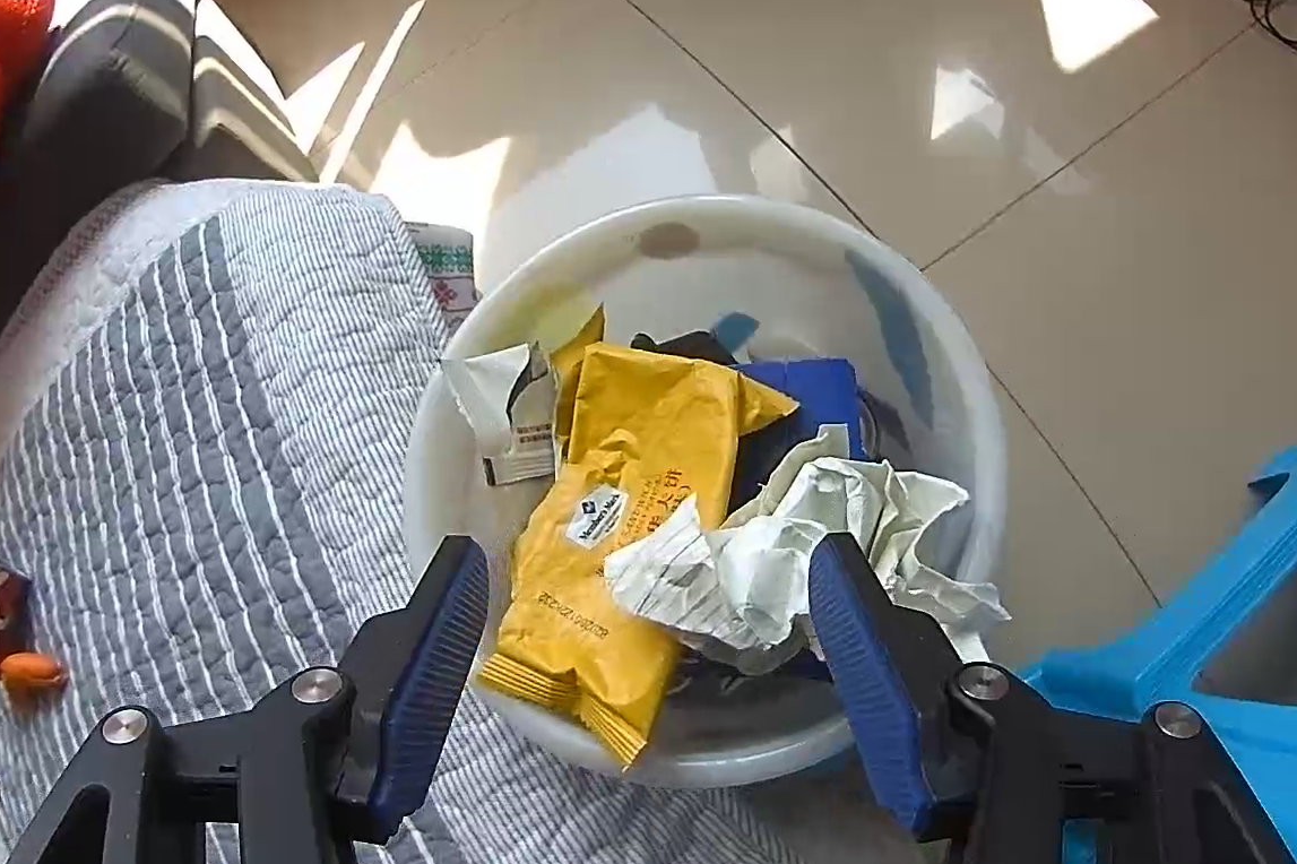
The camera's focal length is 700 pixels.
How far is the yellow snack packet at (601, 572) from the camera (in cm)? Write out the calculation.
Real size ~ 11.2 cm
Edge pixels: (542, 705), (696, 361)
Size in pixels = sqrt((696 - 542)**2 + (705 - 361)**2) = 377 px
Depth = focal length * real size / size in pixels = 700 * 11.2 / 377 = 20.8 cm
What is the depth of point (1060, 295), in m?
0.489
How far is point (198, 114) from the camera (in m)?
0.501
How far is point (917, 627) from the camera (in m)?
0.088
